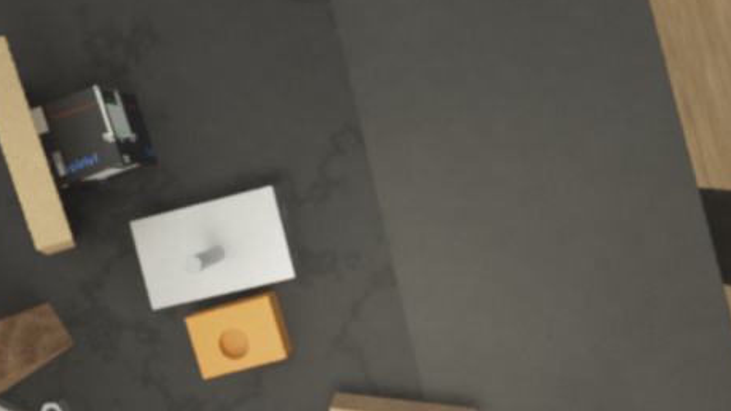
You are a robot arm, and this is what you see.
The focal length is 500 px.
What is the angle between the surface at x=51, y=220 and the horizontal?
around 37 degrees
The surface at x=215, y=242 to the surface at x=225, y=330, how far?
around 64 millimetres
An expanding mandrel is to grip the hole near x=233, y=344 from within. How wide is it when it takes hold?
around 23 millimetres
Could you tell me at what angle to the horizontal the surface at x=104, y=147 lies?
around 0 degrees
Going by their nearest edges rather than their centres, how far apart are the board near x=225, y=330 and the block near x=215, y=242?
around 9 millimetres
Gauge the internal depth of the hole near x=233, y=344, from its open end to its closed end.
around 9 millimetres
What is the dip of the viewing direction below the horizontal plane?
around 82 degrees
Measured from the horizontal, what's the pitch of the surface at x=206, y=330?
around 0 degrees
